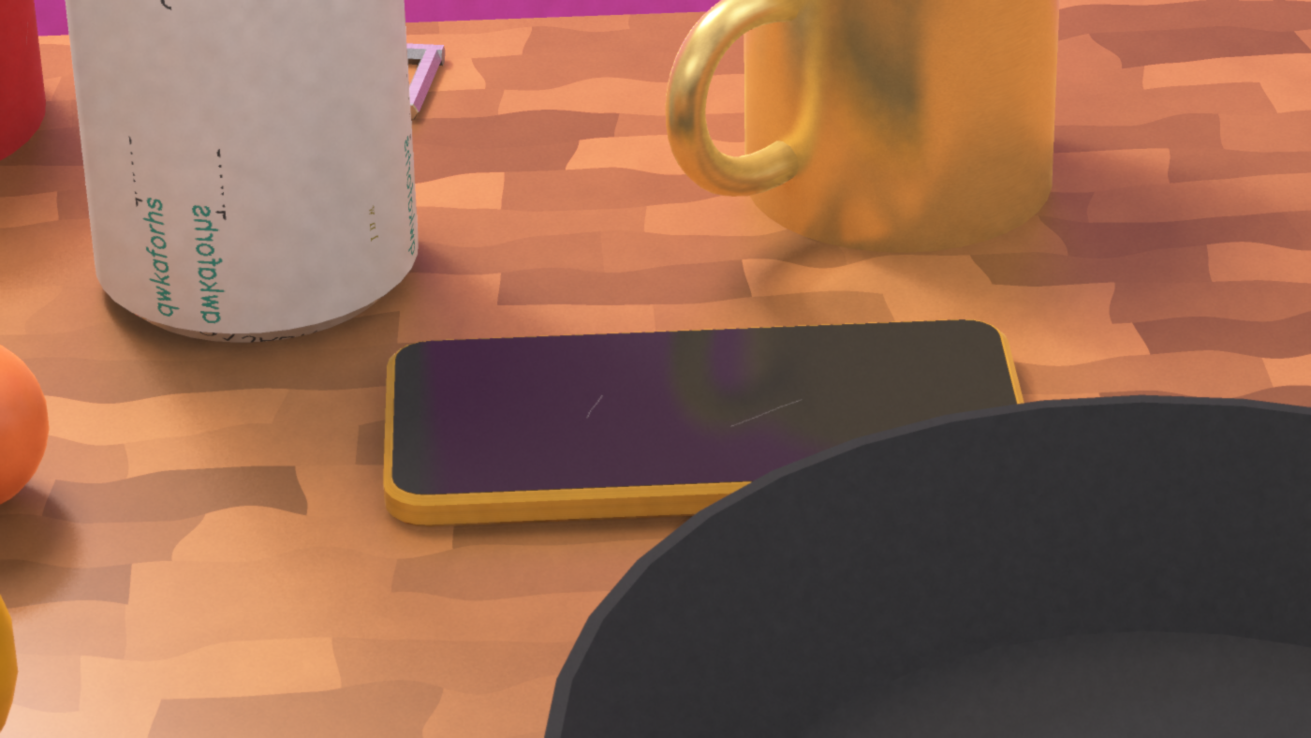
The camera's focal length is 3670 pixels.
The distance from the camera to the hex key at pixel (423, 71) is 99.0cm.
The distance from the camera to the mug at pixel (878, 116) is 89.1cm.
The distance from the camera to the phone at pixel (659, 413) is 83.2cm.
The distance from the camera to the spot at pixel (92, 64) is 85.0cm.
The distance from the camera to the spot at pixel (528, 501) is 80.5cm.
